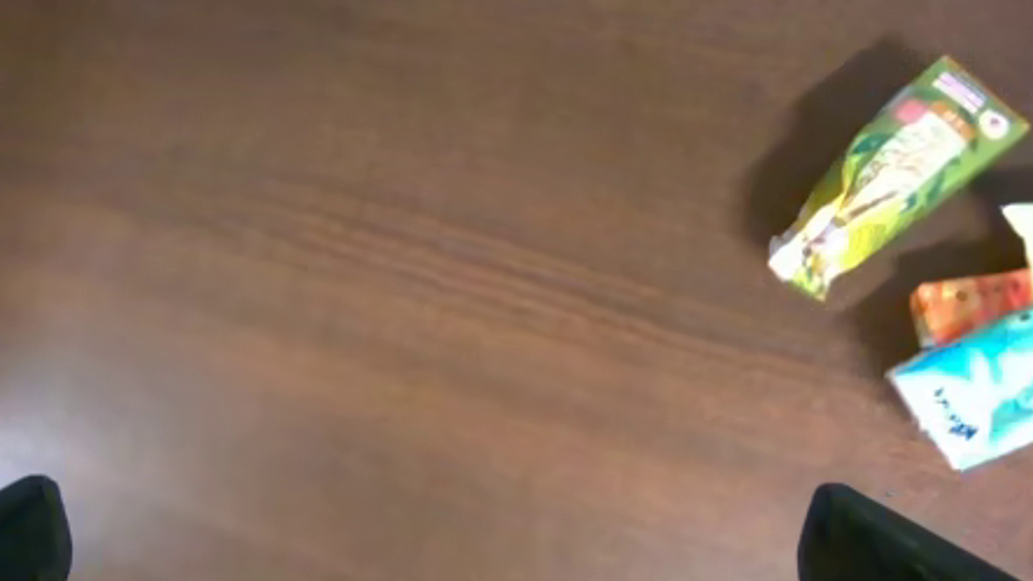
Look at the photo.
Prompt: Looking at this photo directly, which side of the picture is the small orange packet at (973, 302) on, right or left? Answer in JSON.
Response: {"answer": "right"}

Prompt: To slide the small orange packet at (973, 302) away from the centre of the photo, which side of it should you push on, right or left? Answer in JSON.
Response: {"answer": "left"}

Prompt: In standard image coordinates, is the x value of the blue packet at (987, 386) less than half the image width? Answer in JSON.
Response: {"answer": "no"}

